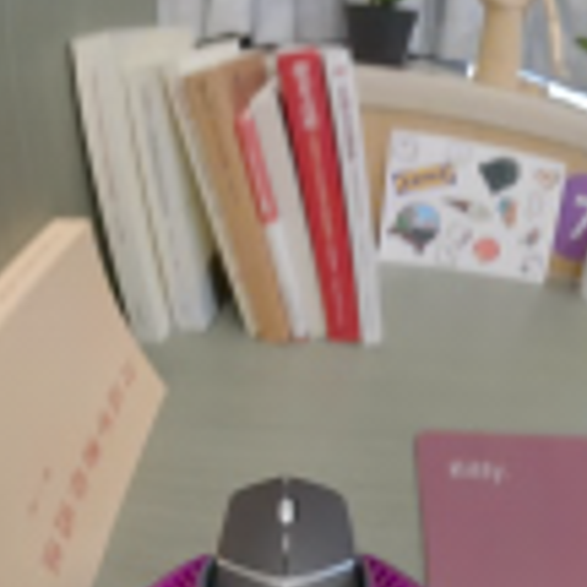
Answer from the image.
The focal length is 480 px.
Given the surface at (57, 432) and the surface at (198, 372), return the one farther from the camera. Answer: The surface at (198, 372).
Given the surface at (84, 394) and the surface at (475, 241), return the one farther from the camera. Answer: The surface at (475, 241).
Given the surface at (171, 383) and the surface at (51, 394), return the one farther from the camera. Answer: The surface at (171, 383).
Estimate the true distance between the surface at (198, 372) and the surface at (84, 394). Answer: Around 12.9 cm.
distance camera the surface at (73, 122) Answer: Around 30.0 cm.
